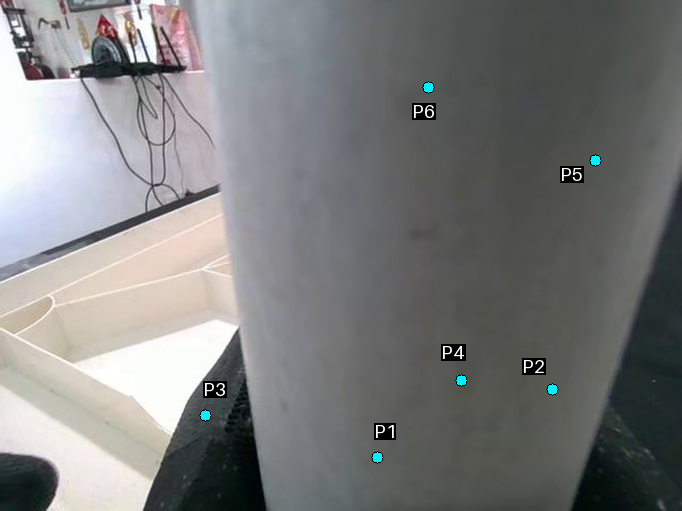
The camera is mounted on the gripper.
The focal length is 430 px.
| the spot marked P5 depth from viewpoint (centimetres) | 4.0 |
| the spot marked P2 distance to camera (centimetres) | 5.1 |
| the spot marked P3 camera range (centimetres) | 6.4 |
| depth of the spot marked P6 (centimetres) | 3.6 |
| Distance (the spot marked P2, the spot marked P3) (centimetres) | 4.8 |
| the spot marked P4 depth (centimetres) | 4.6 |
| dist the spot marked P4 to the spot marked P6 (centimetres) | 3.0 |
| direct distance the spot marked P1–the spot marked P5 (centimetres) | 4.0 |
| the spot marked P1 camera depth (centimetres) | 5.2 |
